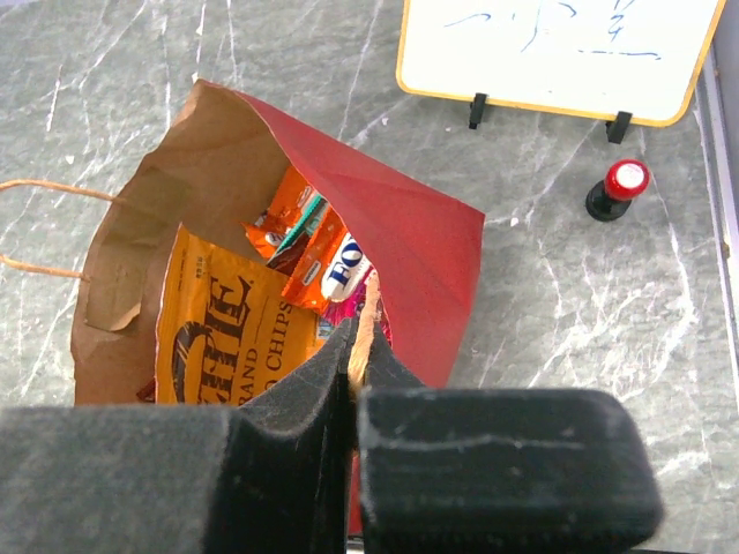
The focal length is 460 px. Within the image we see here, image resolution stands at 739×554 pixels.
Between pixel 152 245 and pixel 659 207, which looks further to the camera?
pixel 659 207

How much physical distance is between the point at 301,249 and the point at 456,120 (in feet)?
0.85

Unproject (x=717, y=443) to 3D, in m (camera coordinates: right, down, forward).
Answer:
(0.315, 0.158, 0.416)

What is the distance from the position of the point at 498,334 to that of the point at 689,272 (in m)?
0.20

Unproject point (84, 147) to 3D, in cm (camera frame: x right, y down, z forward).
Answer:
(-40.3, -17.4, 61.7)

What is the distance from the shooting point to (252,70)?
59.1cm

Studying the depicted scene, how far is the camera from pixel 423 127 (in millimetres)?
531

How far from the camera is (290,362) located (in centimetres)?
35.4

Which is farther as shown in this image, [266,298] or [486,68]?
[486,68]

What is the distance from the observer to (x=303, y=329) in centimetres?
37.2

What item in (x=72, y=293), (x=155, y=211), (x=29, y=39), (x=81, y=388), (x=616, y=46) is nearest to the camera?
(x=81, y=388)

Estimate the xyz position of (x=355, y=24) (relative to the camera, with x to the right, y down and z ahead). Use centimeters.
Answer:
(-3.0, -31.8, 57.6)

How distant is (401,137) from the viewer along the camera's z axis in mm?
534

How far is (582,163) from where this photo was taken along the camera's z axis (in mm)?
489

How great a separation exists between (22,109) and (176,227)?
499 mm

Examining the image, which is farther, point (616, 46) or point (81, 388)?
point (616, 46)

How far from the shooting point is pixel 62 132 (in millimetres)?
629

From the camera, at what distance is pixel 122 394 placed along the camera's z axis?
31.8 centimetres

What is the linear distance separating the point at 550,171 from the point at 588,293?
139mm

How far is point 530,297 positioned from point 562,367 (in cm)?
7.7

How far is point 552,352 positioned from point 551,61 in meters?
0.30

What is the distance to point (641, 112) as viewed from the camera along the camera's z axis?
455mm

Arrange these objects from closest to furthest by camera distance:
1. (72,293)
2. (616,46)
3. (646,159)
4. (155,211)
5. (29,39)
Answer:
(155,211), (616,46), (646,159), (72,293), (29,39)
